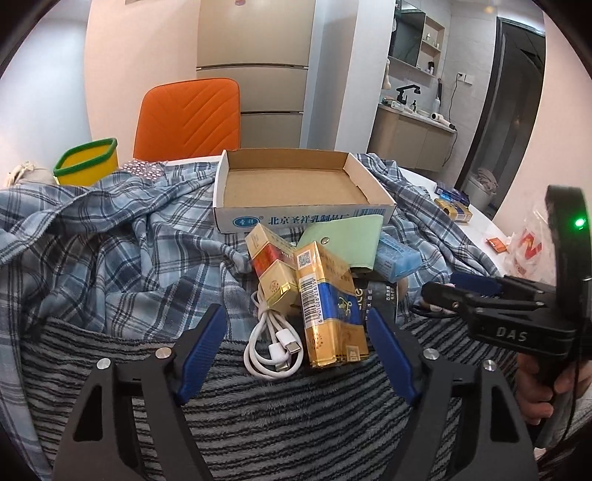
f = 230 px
camera range gap the open cardboard box seen at (296,185) over the green pouch seen at (347,241): 144 mm.
the spot at pixel (410,152) camera distance: 1373 mm.
the red-gold packet seen at (271,266) z-depth: 170 mm.
closer: the spot at pixel (454,122) or the blue plaid shirt seen at (110,237): The blue plaid shirt seen at (110,237).
